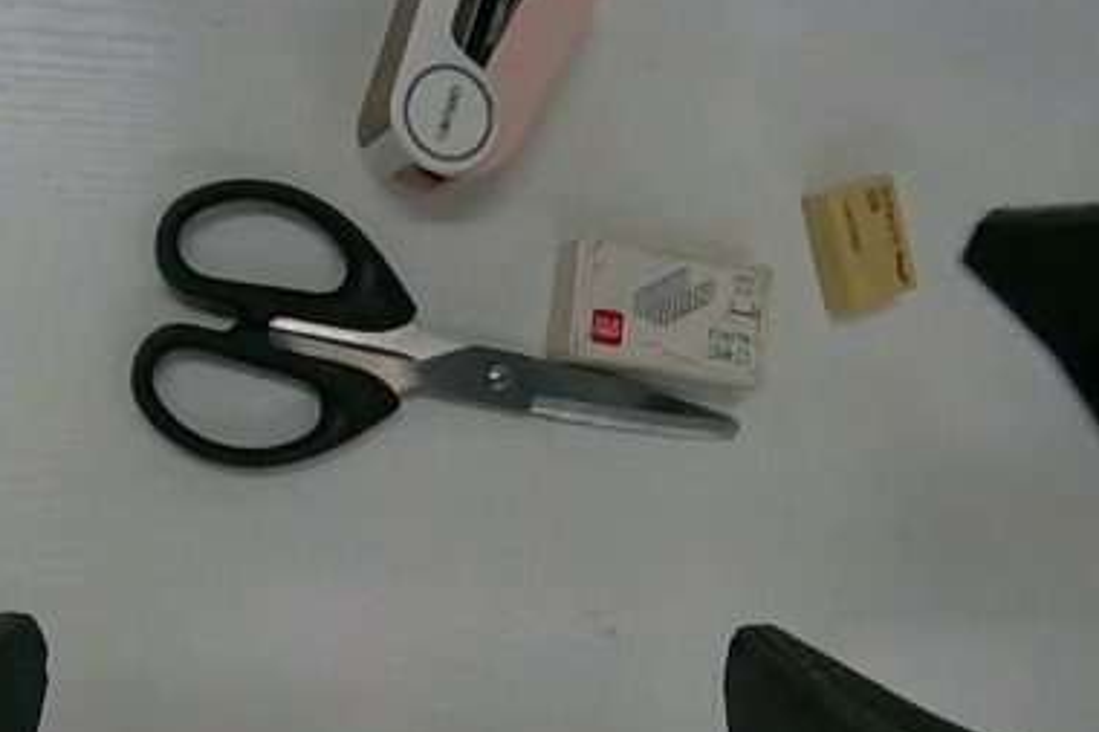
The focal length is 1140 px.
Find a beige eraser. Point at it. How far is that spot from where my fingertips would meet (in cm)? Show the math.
Where the fingertips would meet: pixel (377, 641), depth ≈ 14.9 cm
Beige eraser: pixel (857, 256), depth ≈ 29.7 cm
Ahead = object depth − fingertip depth = 29.7 − 14.9 = 14.8 cm
Right of the fingertips ≈ 12.1 cm
Down from the fingertips ≈ -8.5 cm
Straight-line distance = √(ahead² + right² + down²) = √(14.8² + 12.1² + (-8.5)²) = 20.9 cm
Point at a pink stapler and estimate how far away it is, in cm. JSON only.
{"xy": [481, 39], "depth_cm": 25.4}
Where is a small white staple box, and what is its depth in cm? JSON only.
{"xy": [666, 311], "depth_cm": 27.7}
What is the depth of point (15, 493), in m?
0.249
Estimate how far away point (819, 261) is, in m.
0.305
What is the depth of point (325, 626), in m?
0.273
